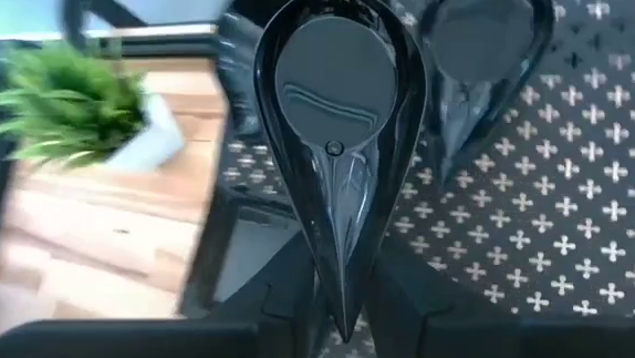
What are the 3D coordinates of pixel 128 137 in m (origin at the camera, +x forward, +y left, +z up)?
(0.309, 0.166, 0.036)

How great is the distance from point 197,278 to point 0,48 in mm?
552

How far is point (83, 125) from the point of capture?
10.79 inches

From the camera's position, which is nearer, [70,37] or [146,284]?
[146,284]

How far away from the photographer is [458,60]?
148 mm

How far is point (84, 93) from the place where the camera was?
0.28 m

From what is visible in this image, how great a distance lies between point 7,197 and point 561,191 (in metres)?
0.59

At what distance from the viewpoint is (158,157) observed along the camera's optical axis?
0.37m

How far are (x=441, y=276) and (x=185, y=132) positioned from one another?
362 millimetres

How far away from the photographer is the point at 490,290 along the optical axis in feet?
0.51

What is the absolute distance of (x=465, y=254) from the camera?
16.3cm

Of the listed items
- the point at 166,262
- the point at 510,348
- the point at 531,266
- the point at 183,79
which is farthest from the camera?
the point at 183,79

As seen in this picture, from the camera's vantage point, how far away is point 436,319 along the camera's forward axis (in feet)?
0.20

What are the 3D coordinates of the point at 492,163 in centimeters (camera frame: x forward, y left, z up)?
(16.8, -8.0, 0.7)

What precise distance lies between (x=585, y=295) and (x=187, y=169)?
1.124 feet

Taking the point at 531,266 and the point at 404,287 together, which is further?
the point at 531,266

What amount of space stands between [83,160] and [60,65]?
0.254 feet

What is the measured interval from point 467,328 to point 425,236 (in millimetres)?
120

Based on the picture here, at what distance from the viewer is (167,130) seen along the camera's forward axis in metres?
0.34

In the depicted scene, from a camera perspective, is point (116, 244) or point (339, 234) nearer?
point (339, 234)

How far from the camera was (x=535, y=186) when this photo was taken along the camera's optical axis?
0.16 m

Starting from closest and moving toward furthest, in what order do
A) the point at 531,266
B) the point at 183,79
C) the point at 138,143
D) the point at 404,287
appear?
the point at 404,287, the point at 531,266, the point at 138,143, the point at 183,79

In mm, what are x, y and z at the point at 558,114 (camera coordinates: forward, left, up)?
(163, -107, 28)
